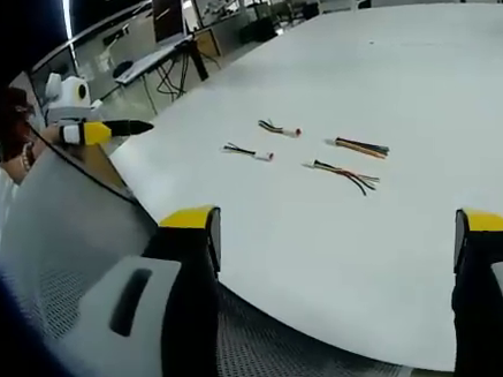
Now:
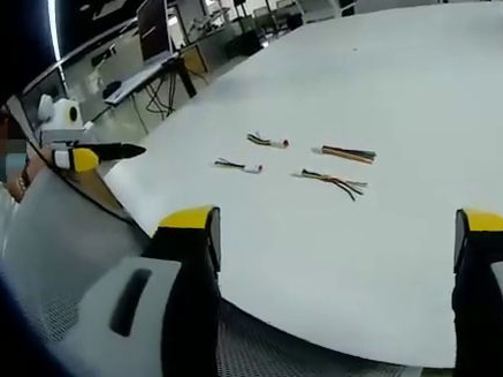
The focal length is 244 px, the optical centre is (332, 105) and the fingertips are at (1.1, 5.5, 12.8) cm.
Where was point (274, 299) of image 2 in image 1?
[276, 292]
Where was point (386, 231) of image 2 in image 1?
[395, 227]
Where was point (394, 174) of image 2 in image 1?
[406, 170]
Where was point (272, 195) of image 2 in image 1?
[281, 185]
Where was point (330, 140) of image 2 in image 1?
[344, 132]
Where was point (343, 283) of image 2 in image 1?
[349, 278]
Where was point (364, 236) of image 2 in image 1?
[373, 232]
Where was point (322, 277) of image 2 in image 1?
[328, 271]
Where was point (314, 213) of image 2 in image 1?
[324, 206]
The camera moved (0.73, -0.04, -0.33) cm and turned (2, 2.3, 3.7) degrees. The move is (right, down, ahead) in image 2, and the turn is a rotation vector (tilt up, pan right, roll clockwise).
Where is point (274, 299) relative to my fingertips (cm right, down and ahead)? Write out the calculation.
In image 1: (276, 292)
Lens distortion: too large to triangulate
Depth by eye ≈ 14.8 cm
Right of the camera ≈ -4.7 cm
Down from the camera ≈ 15.7 cm
From the fingertips = (right, down, depth) - fingertips = (-4.7, 15.7, 14.8) - (1.1, 5.5, 12.8) = (-5.8, 10.2, 2.0) cm
Between the fingers? no
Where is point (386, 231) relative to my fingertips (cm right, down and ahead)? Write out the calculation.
In image 1: (395, 227)
Lens distortion: too large to triangulate
Depth by eye ≈ 18.6 cm
Right of the camera ≈ 4.6 cm
Down from the camera ≈ 10.8 cm
From the fingertips = (right, down, depth) - fingertips = (4.6, 10.8, 18.6) - (1.1, 5.5, 12.8) = (3.5, 5.3, 5.8) cm
Between the fingers? no
